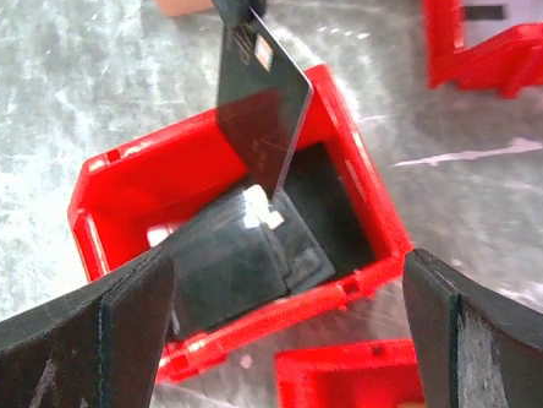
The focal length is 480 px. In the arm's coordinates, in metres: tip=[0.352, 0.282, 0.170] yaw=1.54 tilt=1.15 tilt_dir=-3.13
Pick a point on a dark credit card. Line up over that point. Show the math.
Dark credit card: pixel (265, 92)
Spot straight below the gripper: (315, 281)
Offset right in the picture ≈ -0.015 m
Offset up in the picture ≈ 0.065 m
Picture right, in the arm's axes = (cos(yaw), sin(yaw)) = (cos(1.54), sin(1.54)) = (0.031, 1.000)
Picture up, in the arm's axes = (-sin(yaw), cos(yaw)) = (-1.000, 0.031)
Move = offset right · picture right + offset up · picture up = -0.015 · (0.031, 1.000) + 0.065 · (-1.000, 0.031) = (-0.065, -0.013) m
Goal = tip + move = (0.352, 0.282) + (-0.065, -0.013) = (0.287, 0.269) m
Distance to move = √((-0.065)² + (-0.013)²) = 0.066 m
Lined up before moving (within 0.02 m)? 0.066 ≥ 0.02, so no
